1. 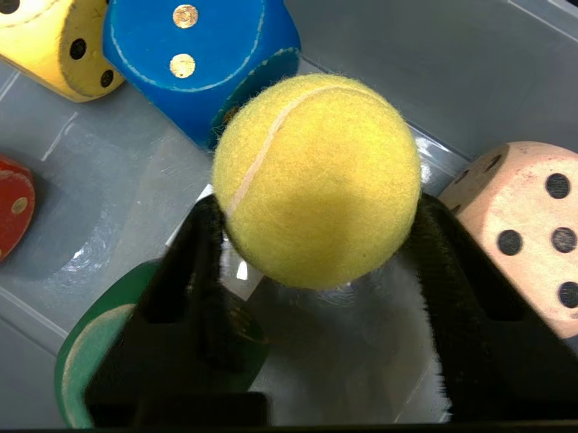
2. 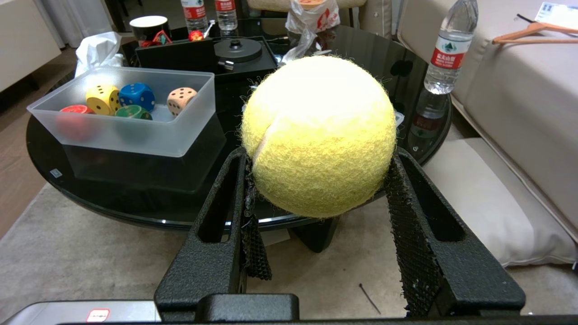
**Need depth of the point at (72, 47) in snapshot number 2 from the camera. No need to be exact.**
2.03 m

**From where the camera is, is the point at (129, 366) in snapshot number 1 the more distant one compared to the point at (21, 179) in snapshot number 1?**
No

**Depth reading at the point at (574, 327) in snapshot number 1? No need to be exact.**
0.11 m

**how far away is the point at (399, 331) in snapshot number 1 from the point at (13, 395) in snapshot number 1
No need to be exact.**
0.15 m

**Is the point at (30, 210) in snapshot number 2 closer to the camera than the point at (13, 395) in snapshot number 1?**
No

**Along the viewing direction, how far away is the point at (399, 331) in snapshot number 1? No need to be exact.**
0.16 m

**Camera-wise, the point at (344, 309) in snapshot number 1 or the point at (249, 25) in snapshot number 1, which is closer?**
The point at (249, 25) in snapshot number 1

